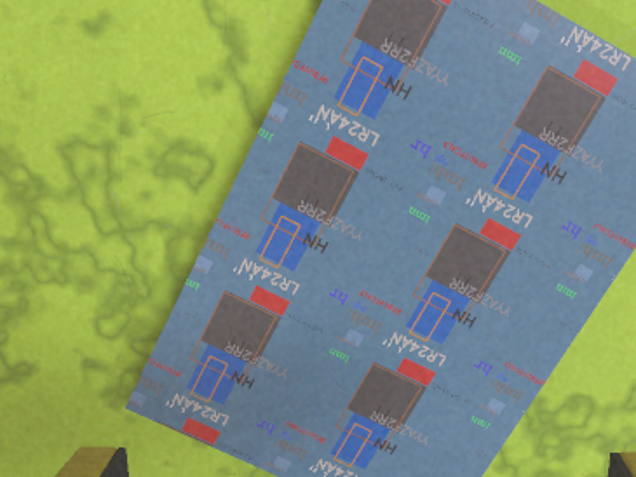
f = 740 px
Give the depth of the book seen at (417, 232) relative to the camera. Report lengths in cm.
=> 22.8
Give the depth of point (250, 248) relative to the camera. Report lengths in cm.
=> 23.3
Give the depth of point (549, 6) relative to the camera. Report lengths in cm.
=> 21.6
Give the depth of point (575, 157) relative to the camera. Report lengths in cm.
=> 21.8
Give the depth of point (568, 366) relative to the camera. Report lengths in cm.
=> 24.8
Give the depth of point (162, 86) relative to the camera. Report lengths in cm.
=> 23.1
